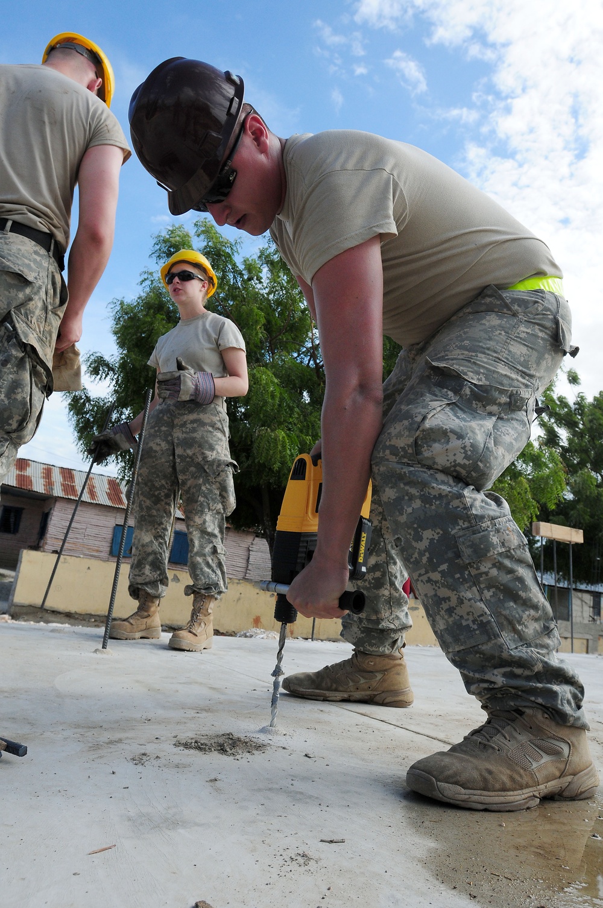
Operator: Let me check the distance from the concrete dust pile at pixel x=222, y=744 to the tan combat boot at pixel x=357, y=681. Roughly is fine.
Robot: I'd say 59 centimetres.
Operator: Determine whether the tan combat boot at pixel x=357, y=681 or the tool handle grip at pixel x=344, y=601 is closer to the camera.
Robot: It looks like the tool handle grip is nearer.
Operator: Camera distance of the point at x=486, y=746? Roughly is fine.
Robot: It's 129 centimetres away.
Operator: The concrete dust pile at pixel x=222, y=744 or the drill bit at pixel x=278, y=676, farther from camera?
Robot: The drill bit is the farther one.
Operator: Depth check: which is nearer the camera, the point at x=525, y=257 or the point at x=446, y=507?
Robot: That's the point at x=446, y=507.
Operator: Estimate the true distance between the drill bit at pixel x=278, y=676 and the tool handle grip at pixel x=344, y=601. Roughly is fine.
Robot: Roughly 37 centimetres.
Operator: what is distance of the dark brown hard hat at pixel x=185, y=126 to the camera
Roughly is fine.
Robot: Estimated at 148 centimetres.
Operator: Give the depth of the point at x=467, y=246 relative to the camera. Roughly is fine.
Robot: 150 centimetres or so.
